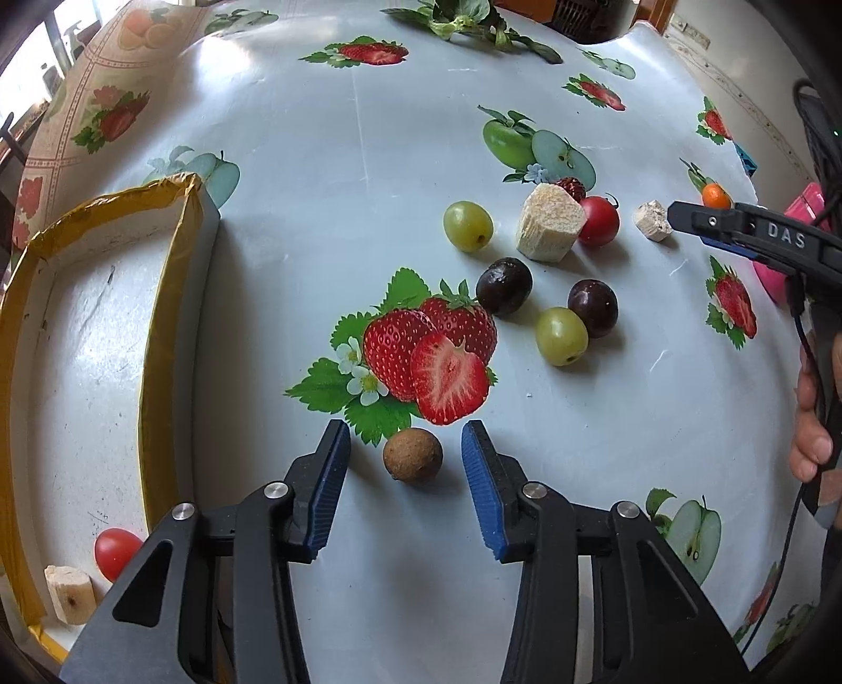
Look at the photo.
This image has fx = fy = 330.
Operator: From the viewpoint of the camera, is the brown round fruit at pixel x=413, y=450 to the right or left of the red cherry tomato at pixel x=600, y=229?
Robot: Left
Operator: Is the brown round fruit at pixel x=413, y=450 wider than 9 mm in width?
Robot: Yes
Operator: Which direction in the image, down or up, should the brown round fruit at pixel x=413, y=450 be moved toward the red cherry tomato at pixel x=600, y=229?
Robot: Up
